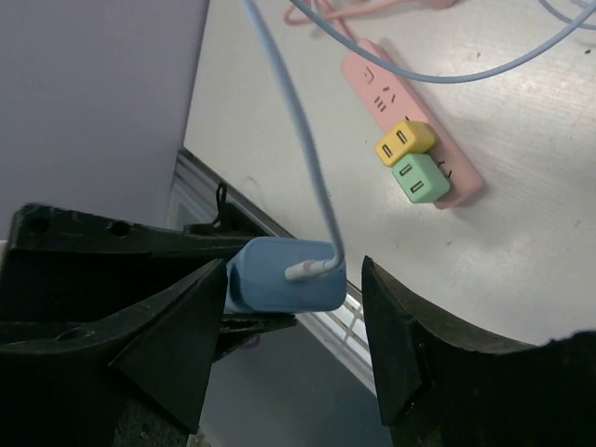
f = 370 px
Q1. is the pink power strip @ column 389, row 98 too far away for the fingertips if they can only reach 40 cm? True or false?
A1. false

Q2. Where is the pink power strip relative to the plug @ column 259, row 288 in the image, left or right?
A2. right

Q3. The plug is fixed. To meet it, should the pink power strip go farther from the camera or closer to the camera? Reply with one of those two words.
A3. closer

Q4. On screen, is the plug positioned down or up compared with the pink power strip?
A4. down

